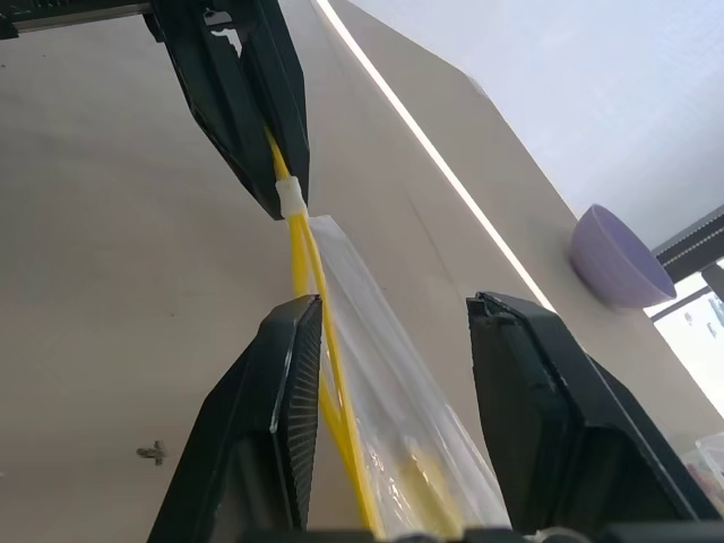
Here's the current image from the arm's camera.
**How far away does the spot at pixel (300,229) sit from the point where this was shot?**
Roughly 5.6 inches.

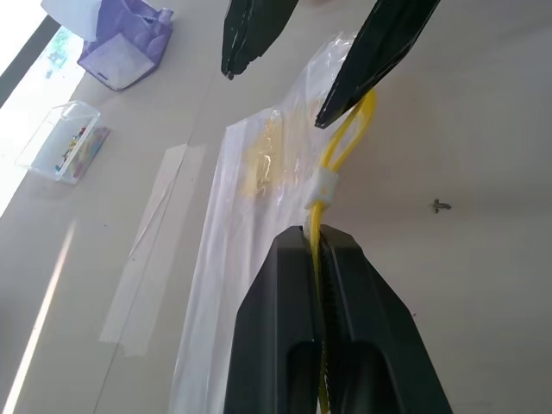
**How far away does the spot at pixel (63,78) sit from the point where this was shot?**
Roughly 29.9 inches.

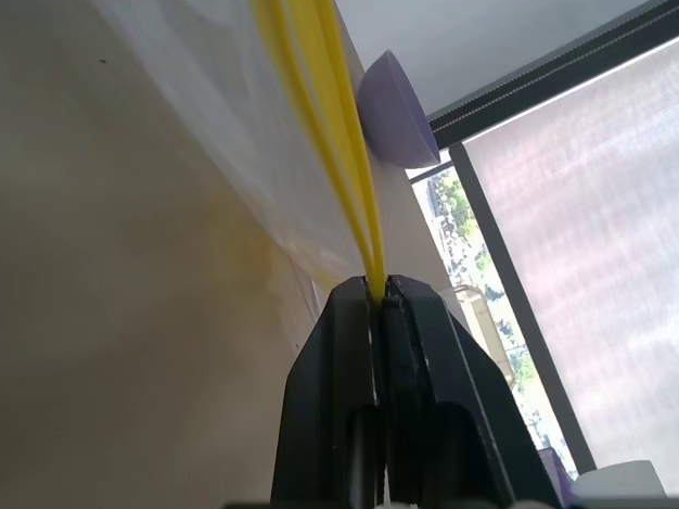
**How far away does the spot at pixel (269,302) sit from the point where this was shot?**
Roughly 6.8 inches.

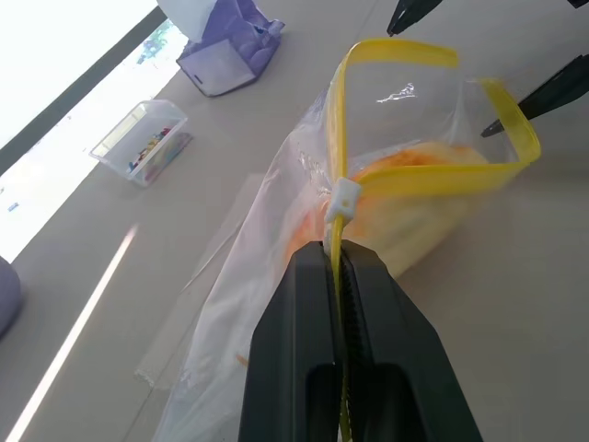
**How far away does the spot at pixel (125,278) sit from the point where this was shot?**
Roughly 12.4 inches.

